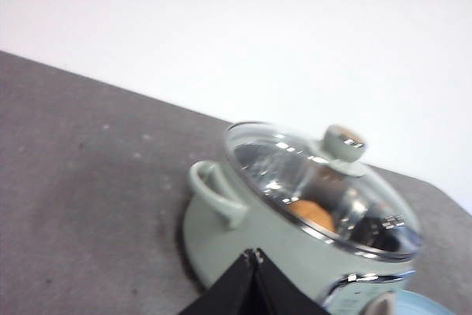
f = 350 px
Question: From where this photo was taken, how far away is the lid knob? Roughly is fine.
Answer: About 349 mm.

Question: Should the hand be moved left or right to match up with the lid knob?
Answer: Right.

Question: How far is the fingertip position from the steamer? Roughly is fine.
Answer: About 159 mm.

